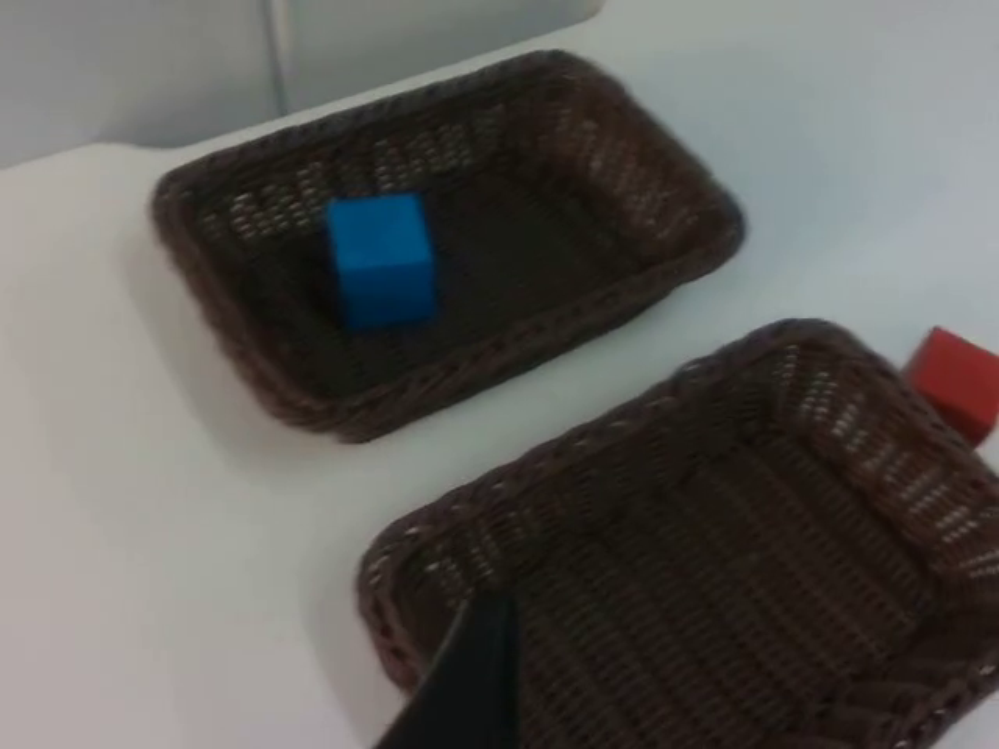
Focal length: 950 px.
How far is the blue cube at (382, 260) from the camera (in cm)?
51.3
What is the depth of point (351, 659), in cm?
44.4
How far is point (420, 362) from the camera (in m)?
0.527
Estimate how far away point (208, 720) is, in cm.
42.3
